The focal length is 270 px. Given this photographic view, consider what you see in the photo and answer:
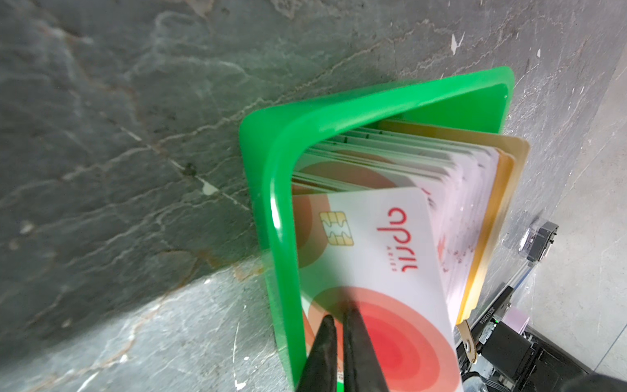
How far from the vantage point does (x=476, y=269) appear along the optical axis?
10.8 cm

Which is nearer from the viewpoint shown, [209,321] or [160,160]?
[160,160]

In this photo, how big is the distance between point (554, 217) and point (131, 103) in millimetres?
773

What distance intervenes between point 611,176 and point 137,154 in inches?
28.92

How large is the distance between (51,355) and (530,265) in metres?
0.737

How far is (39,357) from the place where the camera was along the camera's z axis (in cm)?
8.0

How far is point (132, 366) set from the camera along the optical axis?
0.097m

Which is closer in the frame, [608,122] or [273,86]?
[273,86]

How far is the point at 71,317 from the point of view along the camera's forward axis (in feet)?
0.264

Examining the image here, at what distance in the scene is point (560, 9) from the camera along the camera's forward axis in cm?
18.1

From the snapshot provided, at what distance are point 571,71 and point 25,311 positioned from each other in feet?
1.349

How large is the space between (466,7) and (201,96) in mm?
127

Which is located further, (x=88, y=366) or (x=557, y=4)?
(x=557, y=4)

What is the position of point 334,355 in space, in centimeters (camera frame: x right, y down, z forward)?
(0.6, 4.1, 8.0)

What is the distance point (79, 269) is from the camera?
0.076 meters

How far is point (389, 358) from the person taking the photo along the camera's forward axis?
9.7 centimetres

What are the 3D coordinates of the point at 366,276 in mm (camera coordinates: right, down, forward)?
(17, 23, 84)

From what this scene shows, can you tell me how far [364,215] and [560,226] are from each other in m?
0.733

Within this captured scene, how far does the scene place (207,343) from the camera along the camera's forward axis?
0.111 meters

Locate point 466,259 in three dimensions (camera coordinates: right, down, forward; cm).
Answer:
(5.7, 2.2, 9.8)

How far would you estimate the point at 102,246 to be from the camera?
77 mm

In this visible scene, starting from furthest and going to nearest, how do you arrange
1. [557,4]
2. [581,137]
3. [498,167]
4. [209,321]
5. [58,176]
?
[581,137], [557,4], [209,321], [498,167], [58,176]

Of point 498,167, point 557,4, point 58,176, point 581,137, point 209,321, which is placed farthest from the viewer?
point 581,137
